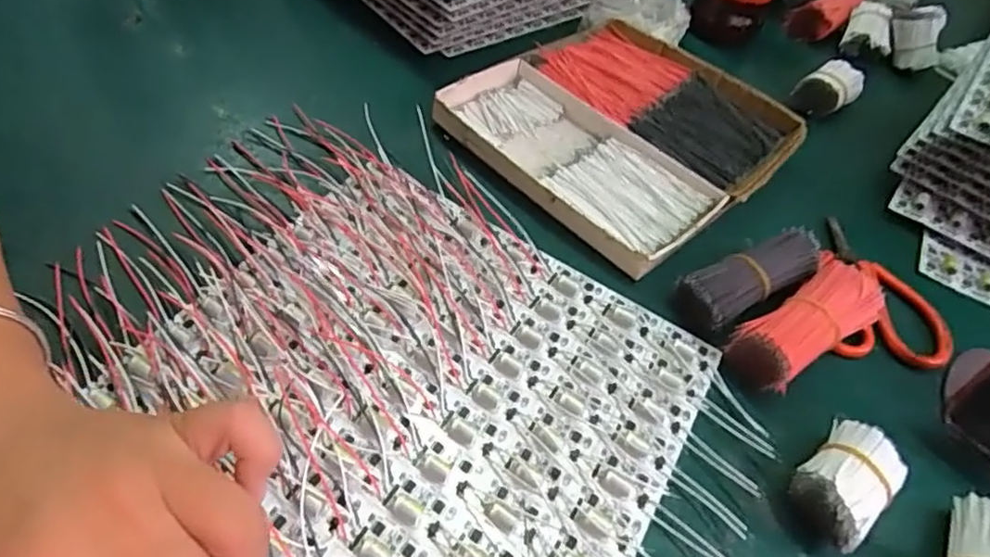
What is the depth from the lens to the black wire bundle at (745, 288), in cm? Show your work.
Edges: (681, 320), (812, 234)
Actual size parallel to the image plane ≈ 8.8 cm
Size in pixels = √((812 − 681)² + (320 − 234)²) = 157 px
Focal length ≈ 630 px
Depth = focal length × actual size / size in pixels = 630 × 8.8 / 157 = 35.3 cm
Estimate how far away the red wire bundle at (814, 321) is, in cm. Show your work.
Edges: (742, 380), (868, 271)
Actual size parallel to the image plane ≈ 8.9 cm
Size in pixels = √((868 − 742)² + (380 − 271)²) = 167 px
Depth = focal length × actual size / size in pixels = 630 × 8.9 / 167 = 33.6 cm
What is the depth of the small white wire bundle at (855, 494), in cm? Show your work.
Edges: (884, 433), (811, 528)
Actual size parallel to the image plane ≈ 5.4 cm
Size in pixels = √((884 − 811)² + (528 − 433)²) = 120 px
Depth = focal length × actual size / size in pixels = 630 × 5.4 / 120 = 28.4 cm
